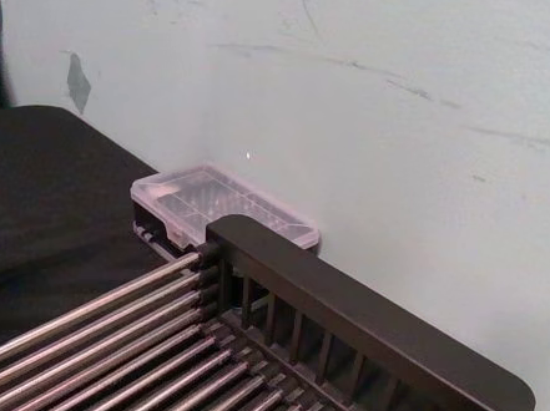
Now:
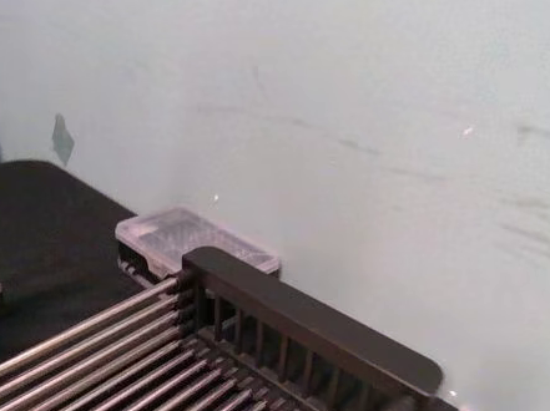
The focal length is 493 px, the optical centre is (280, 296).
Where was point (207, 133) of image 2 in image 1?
[241, 78]
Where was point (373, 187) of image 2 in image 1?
[447, 150]
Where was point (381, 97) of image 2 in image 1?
[470, 32]
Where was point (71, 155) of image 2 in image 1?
[88, 100]
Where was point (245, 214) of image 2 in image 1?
[280, 177]
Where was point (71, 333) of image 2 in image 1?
[69, 318]
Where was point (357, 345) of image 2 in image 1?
[422, 353]
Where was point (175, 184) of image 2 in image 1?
[200, 139]
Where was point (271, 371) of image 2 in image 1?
[308, 369]
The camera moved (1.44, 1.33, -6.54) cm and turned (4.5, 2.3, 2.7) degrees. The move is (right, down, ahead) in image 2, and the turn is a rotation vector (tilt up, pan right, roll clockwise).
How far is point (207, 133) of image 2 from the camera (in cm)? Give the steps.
Match in image 1: (241, 78)
Lens distortion: small
With the camera's turn undone = (241, 78) rotated by (-4.5, -2.3, -2.7) degrees = (213, 124)
Disparity in y = 124 - 133 = -9 px, too small to triangulate
Depth ≈ 47.9 cm
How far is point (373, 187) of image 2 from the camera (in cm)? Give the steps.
Match in image 1: (447, 150)
Lens distortion: small
With the camera's turn undone = (447, 150) rotated by (-4.5, -2.3, -2.7) degrees = (416, 186)
Disparity in x = 416 - 373 = 43 px
Pixels from centre = 416 - 280 = 136 px
Depth = (focal length × move right - pixels from centre × move ahead) / disparity = (493 × 1.44 - 136 × (-6.54)) / 43 = (709.92 - (-889.44)) / 43 = 1599.36 / 43 = 37.2 cm
